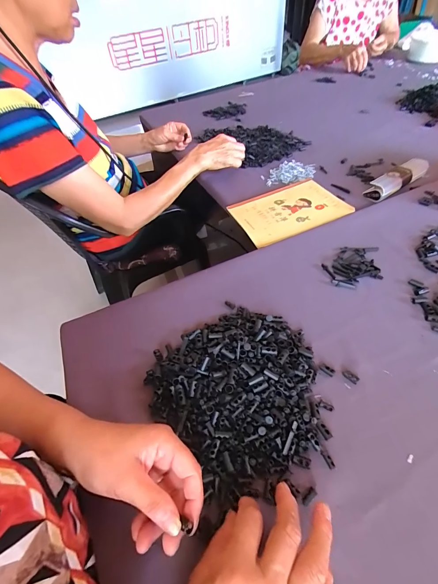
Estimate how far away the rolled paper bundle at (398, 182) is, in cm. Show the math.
Endpoints: (365, 197), (426, 160)
True span ~ 15.2 cm
Span in the image = sqrt((426 - 365)**2 + (197 - 160)**2) = 71 px
Focal length ~ 280 px
Distance from the camera = focal length * true span / span in the image = 280 * 15.2 / 71 = 59.9 cm
